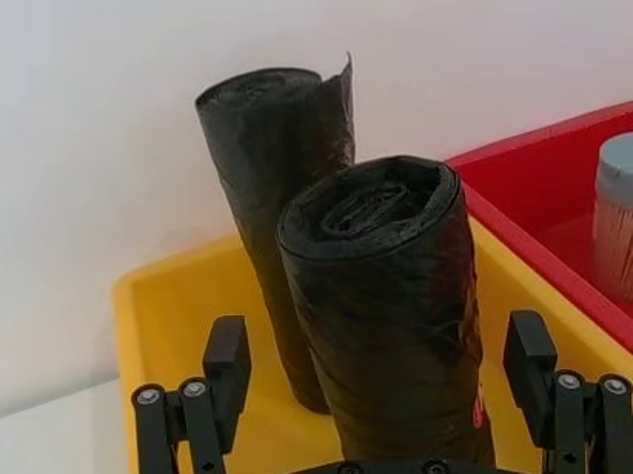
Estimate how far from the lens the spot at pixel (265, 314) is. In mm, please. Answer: 339 mm
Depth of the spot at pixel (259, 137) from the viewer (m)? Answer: 0.219 m
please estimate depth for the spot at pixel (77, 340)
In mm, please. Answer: 354 mm
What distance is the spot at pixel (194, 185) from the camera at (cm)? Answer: 33.1 cm
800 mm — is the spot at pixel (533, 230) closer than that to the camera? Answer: yes
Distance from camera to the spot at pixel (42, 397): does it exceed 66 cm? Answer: no
